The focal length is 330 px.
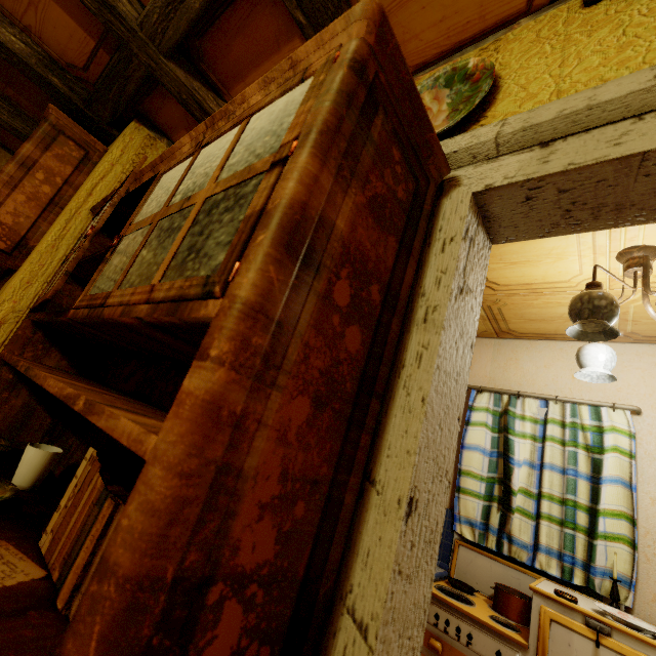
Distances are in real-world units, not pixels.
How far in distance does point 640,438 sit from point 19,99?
503 centimetres

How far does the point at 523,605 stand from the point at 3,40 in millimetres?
4472

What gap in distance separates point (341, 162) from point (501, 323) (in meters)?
2.91

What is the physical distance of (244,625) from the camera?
45 cm

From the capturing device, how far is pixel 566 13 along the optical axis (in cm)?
101

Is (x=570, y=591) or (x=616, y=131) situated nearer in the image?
(x=616, y=131)

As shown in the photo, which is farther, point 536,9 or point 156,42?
point 156,42

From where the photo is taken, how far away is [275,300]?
482 mm

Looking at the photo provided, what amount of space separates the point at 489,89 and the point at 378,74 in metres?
0.61

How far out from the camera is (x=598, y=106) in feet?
2.34

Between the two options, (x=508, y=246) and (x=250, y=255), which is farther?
(x=508, y=246)

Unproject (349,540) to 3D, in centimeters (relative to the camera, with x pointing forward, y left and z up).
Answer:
(64, -4, -41)

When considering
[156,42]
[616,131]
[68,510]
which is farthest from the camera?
[156,42]

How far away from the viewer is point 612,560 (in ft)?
7.02

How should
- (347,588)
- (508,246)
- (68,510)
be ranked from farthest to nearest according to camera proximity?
(508,246)
(68,510)
(347,588)

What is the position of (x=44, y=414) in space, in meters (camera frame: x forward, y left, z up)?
(1.65, 1.42, -0.43)

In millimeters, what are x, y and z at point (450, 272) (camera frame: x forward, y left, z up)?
(784, -293, 134)

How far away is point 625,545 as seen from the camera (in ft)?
7.00

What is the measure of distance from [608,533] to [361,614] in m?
2.58

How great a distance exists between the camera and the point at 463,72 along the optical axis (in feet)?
3.70

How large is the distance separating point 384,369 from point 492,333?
9.69 ft

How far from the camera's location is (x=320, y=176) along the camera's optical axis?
0.55 m

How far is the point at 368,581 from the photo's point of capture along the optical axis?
0.59 meters
